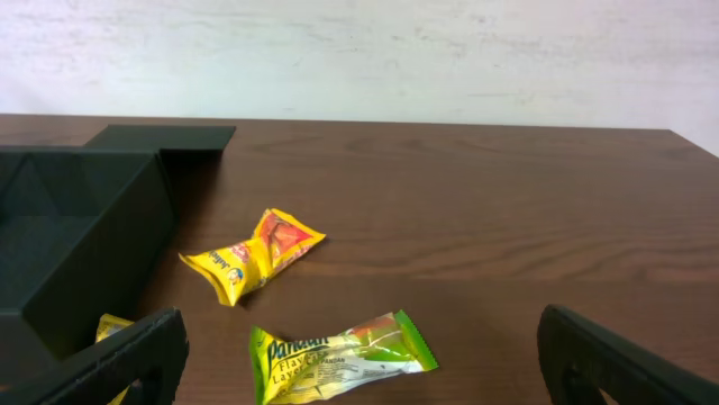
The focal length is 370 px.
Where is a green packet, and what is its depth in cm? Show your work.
Position in the image: (312, 369)
Edges: (252, 367), (428, 349)
Size in the image = √((428 - 252)² + (367 - 349)²) = 177 px
Real size ≈ 11.6 cm
Depth = focal length · real size / size in the image = 370 · 11.6 / 177 = 24.2 cm
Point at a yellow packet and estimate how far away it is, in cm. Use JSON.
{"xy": [238, 266], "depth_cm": 28.9}
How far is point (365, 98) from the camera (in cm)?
59.9
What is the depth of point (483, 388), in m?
0.246
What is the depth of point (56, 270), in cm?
21.4
